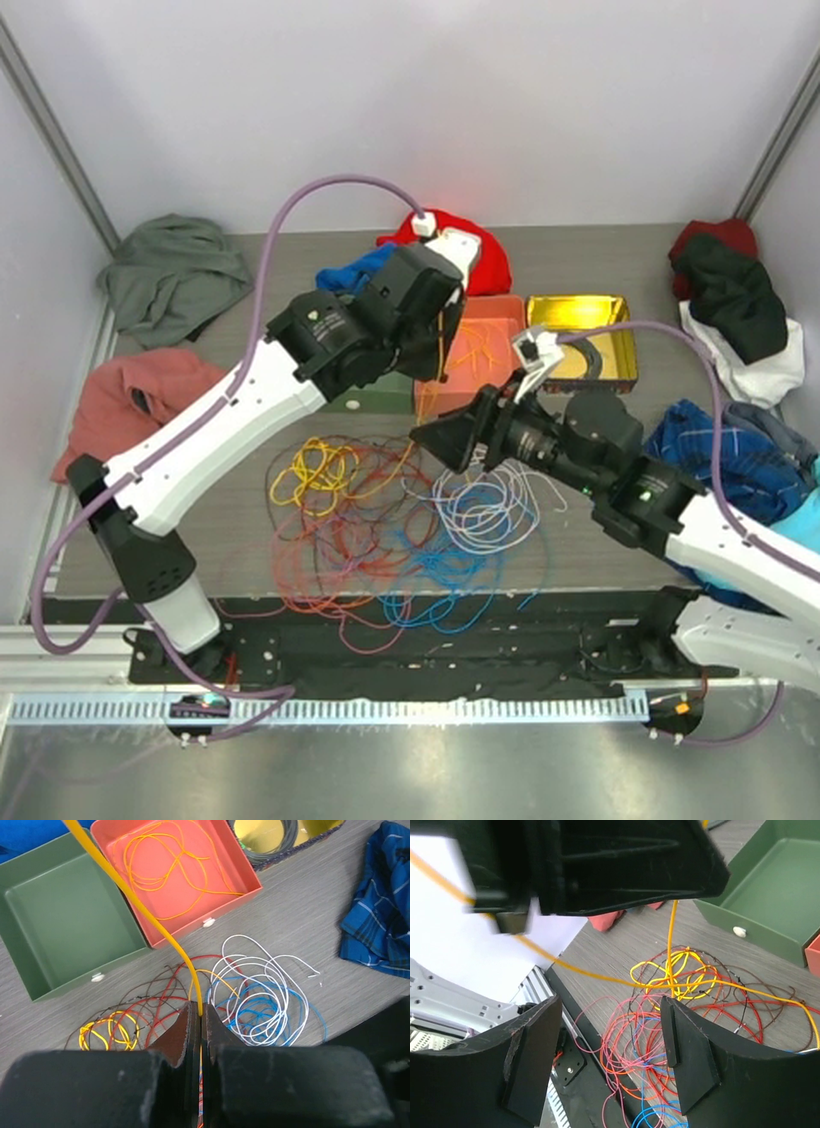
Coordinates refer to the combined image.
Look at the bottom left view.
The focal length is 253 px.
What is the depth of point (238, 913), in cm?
42.7
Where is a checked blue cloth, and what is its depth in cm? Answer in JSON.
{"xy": [381, 916], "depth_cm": 42.6}
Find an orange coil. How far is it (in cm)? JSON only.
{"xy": [173, 868], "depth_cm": 41.8}
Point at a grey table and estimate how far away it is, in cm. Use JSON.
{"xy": [300, 910], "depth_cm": 43.2}
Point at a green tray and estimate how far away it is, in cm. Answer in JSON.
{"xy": [64, 916], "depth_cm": 41.2}
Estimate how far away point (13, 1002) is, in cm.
41.3
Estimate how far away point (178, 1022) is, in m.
0.105
